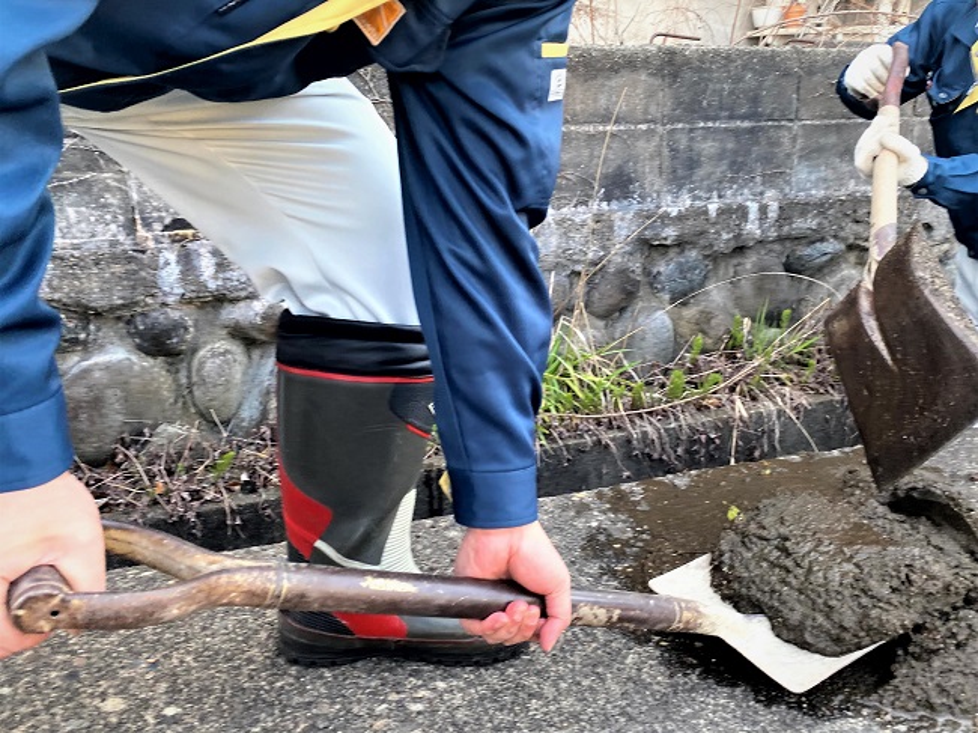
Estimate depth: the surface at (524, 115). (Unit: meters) 1.446 meters
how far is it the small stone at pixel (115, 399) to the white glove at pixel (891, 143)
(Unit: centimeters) 132.1 centimeters
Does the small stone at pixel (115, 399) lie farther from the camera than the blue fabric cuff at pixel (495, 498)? Yep
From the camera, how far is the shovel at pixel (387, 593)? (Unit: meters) 1.544 meters
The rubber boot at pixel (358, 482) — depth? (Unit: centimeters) 173.2 centimeters
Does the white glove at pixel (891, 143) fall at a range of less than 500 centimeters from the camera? Yep
